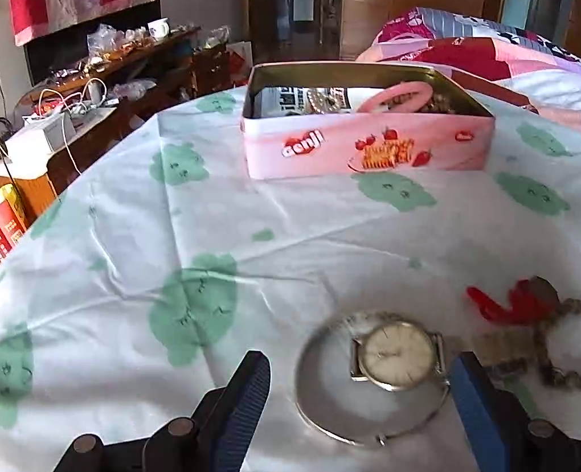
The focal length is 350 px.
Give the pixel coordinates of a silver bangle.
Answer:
[309, 409]

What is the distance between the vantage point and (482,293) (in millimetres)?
164

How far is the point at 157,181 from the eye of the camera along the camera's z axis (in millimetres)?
263

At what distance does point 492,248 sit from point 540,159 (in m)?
0.162

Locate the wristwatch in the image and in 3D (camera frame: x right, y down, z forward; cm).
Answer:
[397,355], at (4.3, 5.0, 13.4)

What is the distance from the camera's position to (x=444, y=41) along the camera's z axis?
0.798 metres

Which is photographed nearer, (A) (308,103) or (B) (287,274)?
(B) (287,274)

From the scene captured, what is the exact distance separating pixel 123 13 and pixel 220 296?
5.861 ft

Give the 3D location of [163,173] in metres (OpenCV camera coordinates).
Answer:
(-0.105, -0.051, 0.271)

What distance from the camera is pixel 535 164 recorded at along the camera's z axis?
0.857ft

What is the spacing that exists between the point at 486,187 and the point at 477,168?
2.9cm

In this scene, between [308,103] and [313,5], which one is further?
[313,5]

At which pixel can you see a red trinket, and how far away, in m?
[492, 308], 0.155 m

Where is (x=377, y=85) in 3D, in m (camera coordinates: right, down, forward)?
(0.091, -0.172, 0.361)

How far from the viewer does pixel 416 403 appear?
0.409 feet

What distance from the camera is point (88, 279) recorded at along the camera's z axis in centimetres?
18.5

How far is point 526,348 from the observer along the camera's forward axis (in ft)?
0.417

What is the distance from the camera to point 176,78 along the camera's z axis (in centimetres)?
150.6

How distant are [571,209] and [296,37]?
4414 millimetres

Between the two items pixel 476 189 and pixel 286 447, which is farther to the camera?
pixel 476 189
